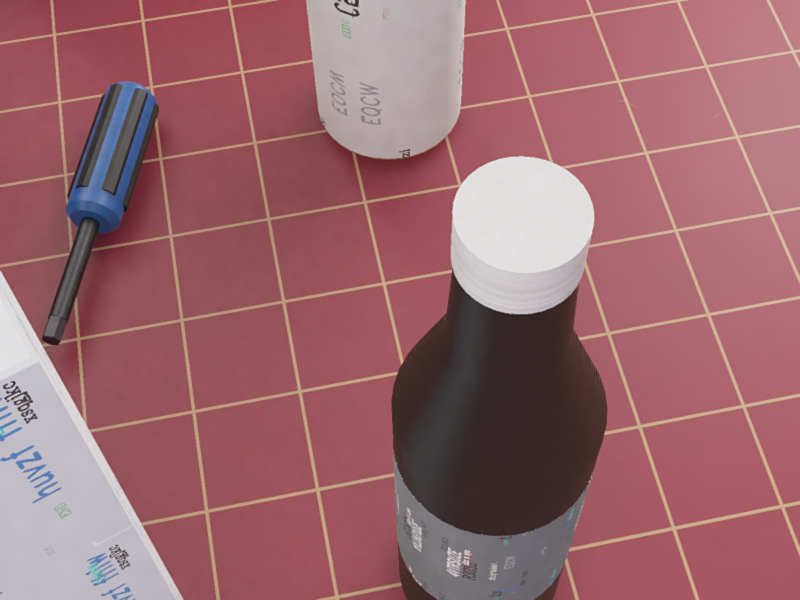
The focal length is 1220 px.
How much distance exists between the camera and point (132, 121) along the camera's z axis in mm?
540

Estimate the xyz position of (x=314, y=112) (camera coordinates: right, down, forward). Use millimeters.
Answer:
(-40, -87, 571)

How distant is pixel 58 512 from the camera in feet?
0.714

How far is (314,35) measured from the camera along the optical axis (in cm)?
50.9

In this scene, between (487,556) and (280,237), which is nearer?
(487,556)

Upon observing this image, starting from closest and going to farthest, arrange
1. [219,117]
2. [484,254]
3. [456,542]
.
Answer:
1. [484,254]
2. [456,542]
3. [219,117]

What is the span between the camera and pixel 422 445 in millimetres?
325

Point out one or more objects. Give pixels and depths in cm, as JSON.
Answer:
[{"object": "bottle", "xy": [500, 396], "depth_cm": 29.9}]

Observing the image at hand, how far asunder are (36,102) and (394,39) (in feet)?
0.632

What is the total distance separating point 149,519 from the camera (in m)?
0.470

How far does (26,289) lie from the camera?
1.718ft

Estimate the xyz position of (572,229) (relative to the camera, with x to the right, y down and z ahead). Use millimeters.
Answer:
(36, -15, 258)

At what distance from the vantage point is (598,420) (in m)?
0.329

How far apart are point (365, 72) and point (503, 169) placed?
0.248 m

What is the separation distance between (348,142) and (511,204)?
0.296 m

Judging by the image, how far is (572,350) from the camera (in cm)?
30.6

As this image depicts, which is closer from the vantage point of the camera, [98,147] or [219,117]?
[98,147]

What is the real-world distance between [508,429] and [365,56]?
0.232 metres
